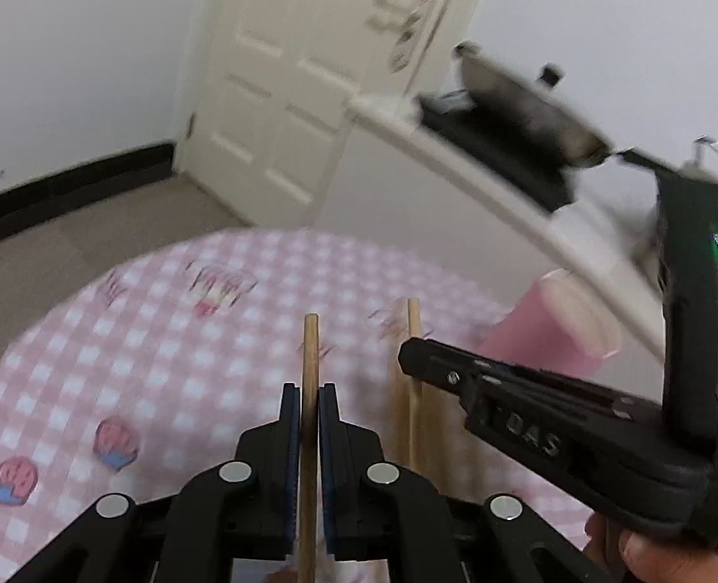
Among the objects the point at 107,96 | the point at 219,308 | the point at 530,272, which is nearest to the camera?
the point at 219,308

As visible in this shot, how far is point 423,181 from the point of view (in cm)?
53.9

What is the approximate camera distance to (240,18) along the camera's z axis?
110.1 cm

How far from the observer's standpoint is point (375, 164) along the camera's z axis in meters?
0.566

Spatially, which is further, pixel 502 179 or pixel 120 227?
pixel 120 227

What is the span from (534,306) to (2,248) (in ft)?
4.768

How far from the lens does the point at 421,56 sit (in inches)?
35.18

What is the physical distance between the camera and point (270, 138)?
1271mm

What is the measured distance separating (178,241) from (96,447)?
123.3cm

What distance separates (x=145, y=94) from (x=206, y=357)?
1469 millimetres

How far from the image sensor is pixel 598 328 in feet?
0.912

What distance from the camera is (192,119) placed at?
4.651ft

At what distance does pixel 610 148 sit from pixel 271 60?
1.055 m

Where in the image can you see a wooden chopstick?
[309,364]

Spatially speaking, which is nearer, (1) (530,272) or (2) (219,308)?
(2) (219,308)

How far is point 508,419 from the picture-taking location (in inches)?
4.06

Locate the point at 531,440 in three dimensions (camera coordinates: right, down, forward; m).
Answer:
(0.048, 0.040, 0.097)

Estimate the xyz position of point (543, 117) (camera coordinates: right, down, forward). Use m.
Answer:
(0.283, -0.256, 0.511)
